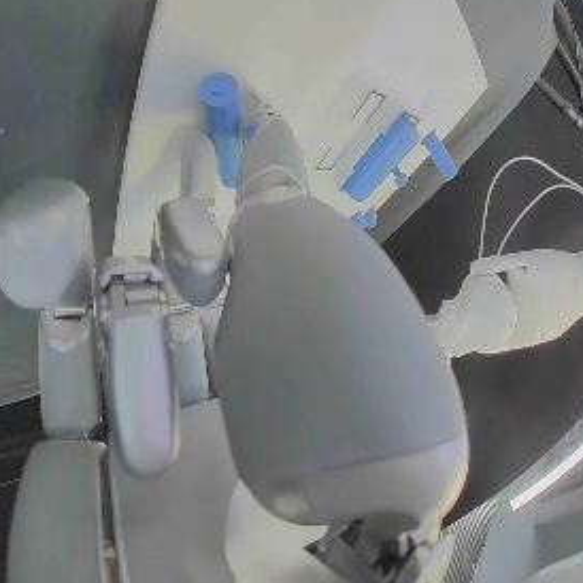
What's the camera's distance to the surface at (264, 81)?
~4.2in

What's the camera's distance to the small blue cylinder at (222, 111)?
~3.7in

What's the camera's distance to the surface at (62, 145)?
~3.0in

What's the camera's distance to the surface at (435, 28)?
~5.4in

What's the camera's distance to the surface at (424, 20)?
~5.0in

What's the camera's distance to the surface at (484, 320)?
~13.7in

